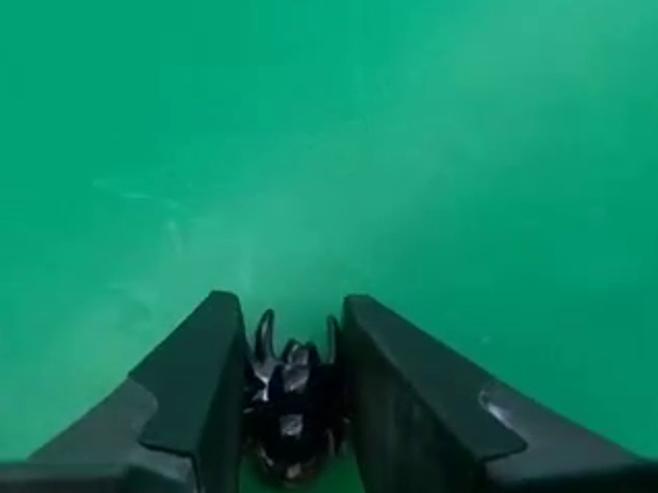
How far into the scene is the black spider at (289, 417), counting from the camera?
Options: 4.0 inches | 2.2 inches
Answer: 4.0 inches
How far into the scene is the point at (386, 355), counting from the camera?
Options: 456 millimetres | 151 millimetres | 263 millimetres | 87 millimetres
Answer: 87 millimetres
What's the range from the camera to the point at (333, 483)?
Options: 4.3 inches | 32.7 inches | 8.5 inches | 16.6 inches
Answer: 4.3 inches
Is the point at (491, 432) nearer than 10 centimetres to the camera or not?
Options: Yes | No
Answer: Yes
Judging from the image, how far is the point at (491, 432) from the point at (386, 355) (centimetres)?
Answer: 2.1 centimetres
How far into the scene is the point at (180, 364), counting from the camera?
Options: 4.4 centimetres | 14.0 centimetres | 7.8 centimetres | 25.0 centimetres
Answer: 7.8 centimetres
